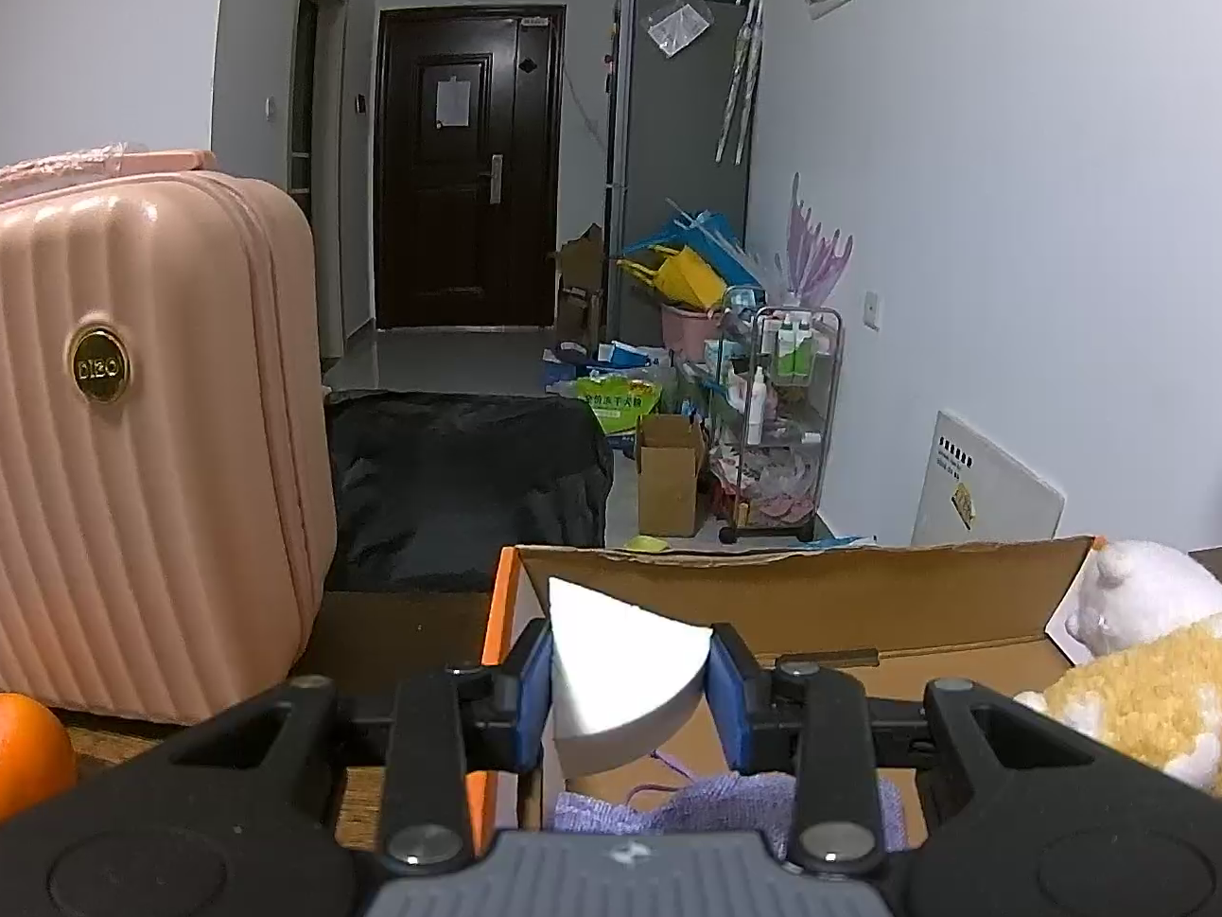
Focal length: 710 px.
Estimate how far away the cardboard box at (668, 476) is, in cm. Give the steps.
Actual size ≈ 16.8 cm
Edge pixels: (638, 476), (698, 476)
Size in pixels = 698 - 638 = 60 px
Depth = focal length · actual size / size in pixels = 710 · 16.8 / 60 = 198.8 cm
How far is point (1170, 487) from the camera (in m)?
0.740
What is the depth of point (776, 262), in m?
2.381
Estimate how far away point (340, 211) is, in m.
3.498
